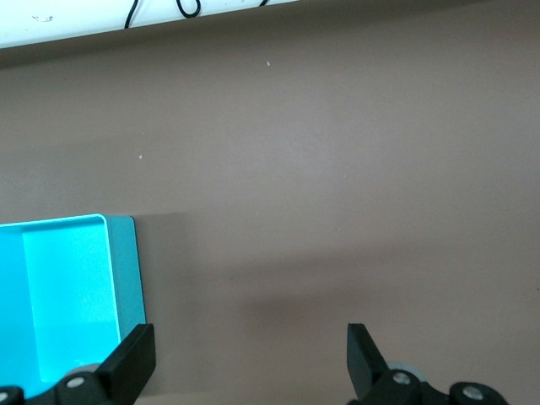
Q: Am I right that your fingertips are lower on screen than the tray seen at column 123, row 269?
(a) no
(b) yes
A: b
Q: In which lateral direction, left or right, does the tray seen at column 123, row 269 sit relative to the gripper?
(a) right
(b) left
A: b
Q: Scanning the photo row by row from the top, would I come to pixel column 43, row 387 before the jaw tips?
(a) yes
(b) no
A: b
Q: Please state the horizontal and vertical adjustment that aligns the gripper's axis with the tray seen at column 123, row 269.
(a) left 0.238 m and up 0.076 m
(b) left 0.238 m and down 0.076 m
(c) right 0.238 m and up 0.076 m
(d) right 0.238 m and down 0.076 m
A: b
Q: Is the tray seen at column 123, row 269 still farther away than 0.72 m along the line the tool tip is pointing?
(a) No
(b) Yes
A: a
